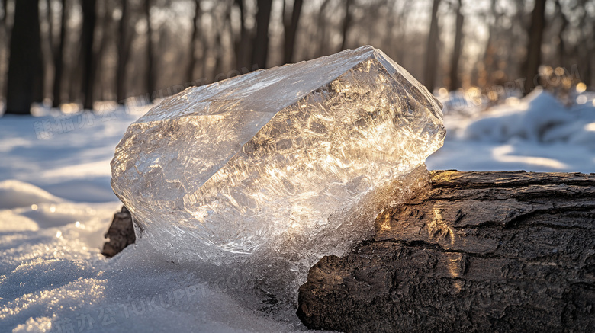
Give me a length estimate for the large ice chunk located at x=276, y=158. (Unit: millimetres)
442 mm
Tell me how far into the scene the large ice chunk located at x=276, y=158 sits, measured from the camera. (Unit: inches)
25.9 in
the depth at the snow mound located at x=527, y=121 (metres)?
2.171 m
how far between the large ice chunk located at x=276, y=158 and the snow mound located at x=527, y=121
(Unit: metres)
1.833 m
